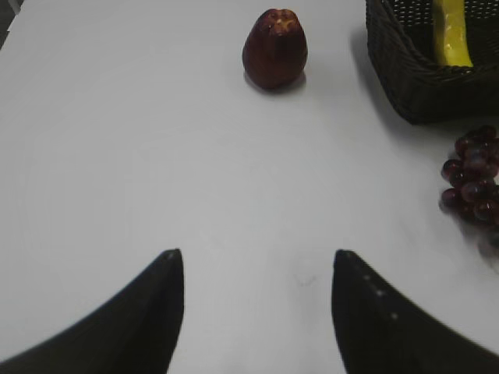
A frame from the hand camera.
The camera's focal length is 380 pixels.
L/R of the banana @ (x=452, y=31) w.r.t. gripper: right
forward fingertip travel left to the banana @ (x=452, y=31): 13.6 inches
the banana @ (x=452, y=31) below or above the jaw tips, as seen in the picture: above
